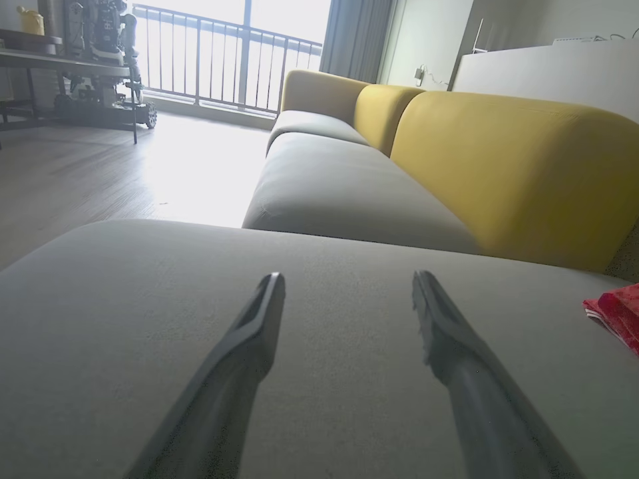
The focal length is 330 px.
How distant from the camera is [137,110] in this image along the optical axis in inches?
95.58

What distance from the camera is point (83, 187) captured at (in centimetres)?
144.7

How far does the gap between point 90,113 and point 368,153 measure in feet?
6.991

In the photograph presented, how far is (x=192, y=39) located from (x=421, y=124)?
2977 millimetres

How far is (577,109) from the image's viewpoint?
641mm

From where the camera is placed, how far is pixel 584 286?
511 mm

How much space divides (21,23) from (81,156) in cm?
138.9

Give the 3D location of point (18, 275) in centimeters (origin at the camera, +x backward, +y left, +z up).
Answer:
(-36.4, 32.6, -3.9)

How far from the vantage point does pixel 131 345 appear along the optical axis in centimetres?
28.5

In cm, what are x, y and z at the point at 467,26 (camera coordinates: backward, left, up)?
(-154.1, -75.2, 109.1)

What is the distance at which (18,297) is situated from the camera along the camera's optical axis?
32.9 centimetres

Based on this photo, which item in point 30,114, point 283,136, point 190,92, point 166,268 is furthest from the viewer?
point 190,92

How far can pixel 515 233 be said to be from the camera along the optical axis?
27.77 inches

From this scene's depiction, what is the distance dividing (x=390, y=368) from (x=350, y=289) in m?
0.117

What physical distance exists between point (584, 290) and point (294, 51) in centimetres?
350.2

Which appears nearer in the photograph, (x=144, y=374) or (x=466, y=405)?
(x=466, y=405)

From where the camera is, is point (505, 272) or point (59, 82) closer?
point (505, 272)

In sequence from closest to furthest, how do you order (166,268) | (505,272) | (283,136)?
(166,268)
(505,272)
(283,136)

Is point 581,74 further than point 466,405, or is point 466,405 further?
point 581,74

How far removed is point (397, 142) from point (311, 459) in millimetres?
1450

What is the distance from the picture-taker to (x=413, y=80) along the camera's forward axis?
2.141m

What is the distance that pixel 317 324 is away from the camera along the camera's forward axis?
0.333 metres

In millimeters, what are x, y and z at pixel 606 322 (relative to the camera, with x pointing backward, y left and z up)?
(-397, -381, -112)
